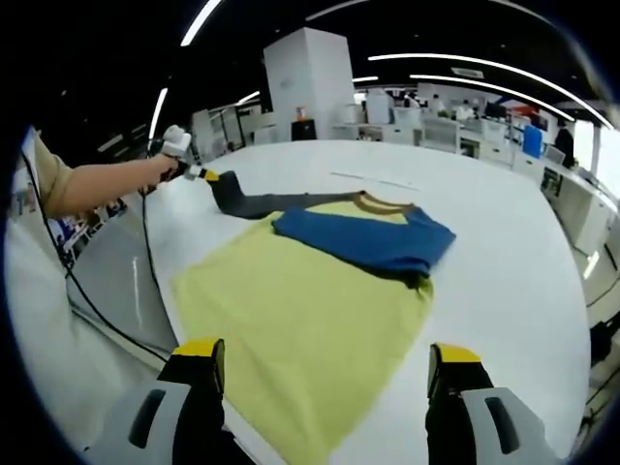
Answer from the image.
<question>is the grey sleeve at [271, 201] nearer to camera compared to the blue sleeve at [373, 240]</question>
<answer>No.</answer>
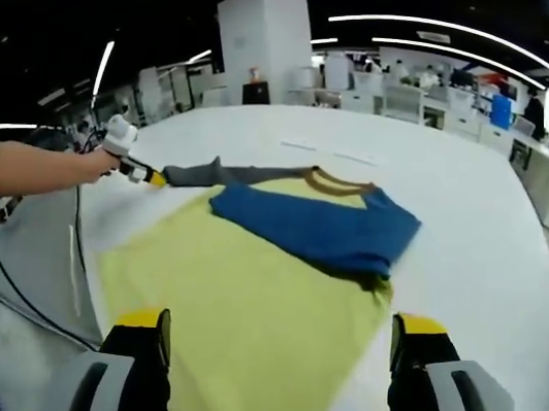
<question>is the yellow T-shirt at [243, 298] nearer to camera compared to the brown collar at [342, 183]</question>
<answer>Yes.</answer>
